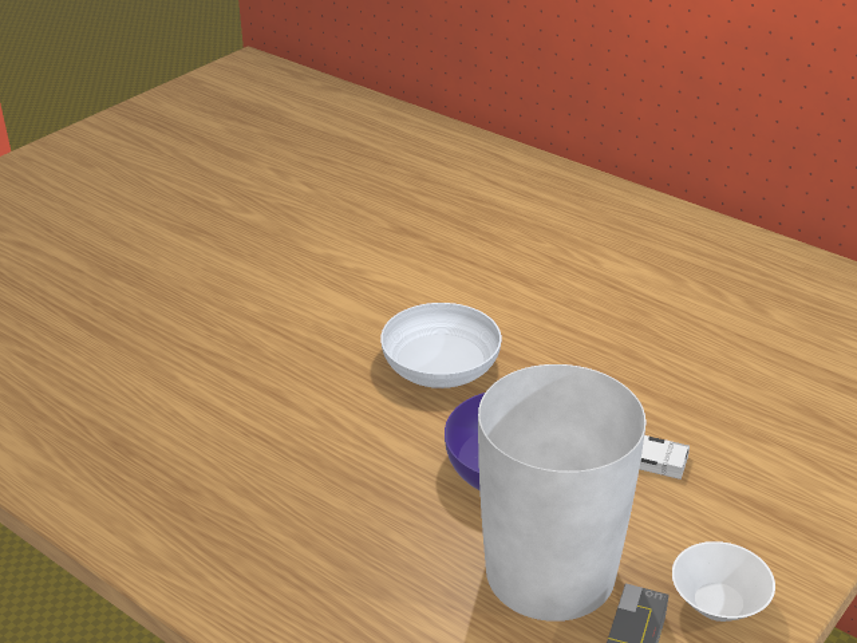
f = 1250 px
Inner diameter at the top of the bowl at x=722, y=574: 8.3 cm
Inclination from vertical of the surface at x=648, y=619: 90°
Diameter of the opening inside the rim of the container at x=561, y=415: 13.2 cm
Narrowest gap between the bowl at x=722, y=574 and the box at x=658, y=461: 11.3 cm
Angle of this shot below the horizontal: 36°
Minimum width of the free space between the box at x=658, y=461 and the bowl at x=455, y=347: 16.6 cm
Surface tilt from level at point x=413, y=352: 0°
